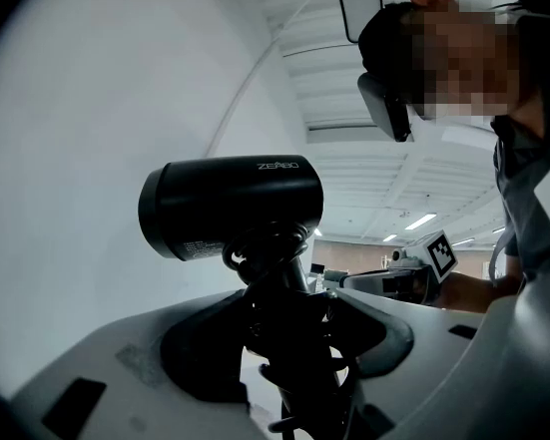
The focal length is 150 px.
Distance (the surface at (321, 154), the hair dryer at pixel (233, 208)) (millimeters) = 1774
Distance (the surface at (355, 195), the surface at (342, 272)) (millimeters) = 1712
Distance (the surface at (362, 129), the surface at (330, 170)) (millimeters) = 737
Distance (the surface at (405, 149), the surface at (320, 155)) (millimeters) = 913
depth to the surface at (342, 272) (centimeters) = 295
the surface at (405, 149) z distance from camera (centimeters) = 109
